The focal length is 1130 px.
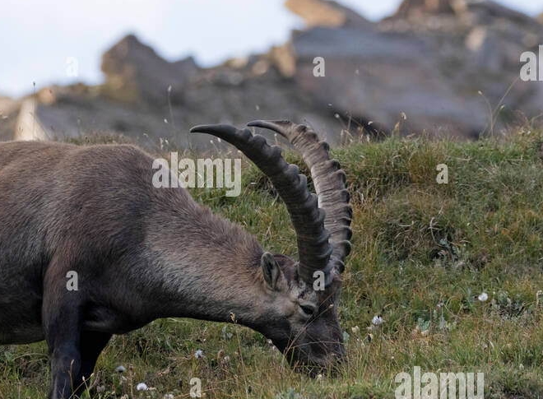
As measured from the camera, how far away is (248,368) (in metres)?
8.52

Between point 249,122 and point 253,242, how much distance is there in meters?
0.91

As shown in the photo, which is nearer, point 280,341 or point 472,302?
point 280,341

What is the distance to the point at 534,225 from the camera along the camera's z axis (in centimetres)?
1142

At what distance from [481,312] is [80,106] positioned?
43328 millimetres

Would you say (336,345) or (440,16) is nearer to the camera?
(336,345)

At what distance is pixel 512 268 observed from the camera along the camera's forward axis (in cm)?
1081

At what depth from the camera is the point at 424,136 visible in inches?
490

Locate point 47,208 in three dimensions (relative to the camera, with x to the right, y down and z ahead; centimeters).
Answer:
(-152, 6, 759)

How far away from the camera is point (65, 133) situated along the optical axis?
13230mm

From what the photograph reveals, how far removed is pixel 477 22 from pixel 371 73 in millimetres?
16367

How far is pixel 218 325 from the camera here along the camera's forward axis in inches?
392

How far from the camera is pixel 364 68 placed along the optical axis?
5865cm

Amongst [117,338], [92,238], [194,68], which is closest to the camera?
[92,238]

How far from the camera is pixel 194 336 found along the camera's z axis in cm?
985

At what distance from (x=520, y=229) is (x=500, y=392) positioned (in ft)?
13.8

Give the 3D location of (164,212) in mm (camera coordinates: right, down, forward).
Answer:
(-738, 91, 7788)

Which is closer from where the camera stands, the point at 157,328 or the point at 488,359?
the point at 488,359

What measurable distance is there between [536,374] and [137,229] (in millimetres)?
2819

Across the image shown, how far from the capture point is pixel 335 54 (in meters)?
63.9

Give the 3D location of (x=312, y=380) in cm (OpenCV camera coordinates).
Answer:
(27, 121, 754)

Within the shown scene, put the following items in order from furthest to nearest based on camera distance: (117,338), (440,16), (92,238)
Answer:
(440,16) > (117,338) > (92,238)

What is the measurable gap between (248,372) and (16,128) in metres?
8.56
